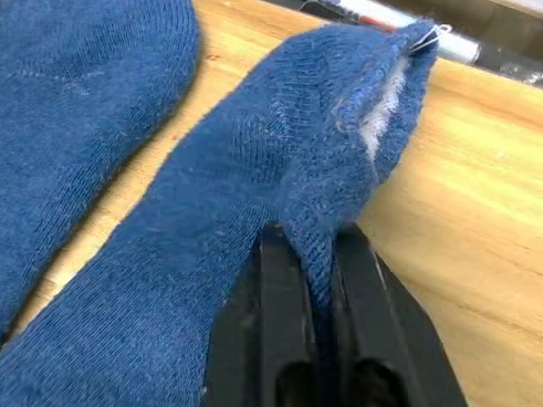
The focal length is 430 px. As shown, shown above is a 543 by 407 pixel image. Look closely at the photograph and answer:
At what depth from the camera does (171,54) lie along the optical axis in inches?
5.15

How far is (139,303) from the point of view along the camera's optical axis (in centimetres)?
9.5

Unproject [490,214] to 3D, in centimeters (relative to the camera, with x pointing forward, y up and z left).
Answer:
(11.2, -0.3, -5.7)

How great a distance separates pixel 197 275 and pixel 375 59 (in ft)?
0.226

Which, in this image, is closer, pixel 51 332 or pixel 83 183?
pixel 51 332

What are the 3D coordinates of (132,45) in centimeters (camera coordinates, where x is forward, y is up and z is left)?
(13.3, 4.9, 4.4)

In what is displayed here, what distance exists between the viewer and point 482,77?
123 mm

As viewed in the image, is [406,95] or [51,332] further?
[406,95]

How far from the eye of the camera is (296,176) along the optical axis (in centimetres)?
9.1

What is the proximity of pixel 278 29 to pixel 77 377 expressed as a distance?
0.390ft

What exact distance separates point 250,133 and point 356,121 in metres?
0.030

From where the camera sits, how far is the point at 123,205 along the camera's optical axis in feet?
0.389

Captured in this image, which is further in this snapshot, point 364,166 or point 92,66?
point 92,66

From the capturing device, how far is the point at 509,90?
123 millimetres

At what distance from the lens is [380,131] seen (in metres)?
0.110

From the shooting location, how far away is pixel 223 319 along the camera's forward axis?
0.068 metres

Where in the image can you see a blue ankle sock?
(246,196)

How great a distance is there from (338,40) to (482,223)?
0.061m
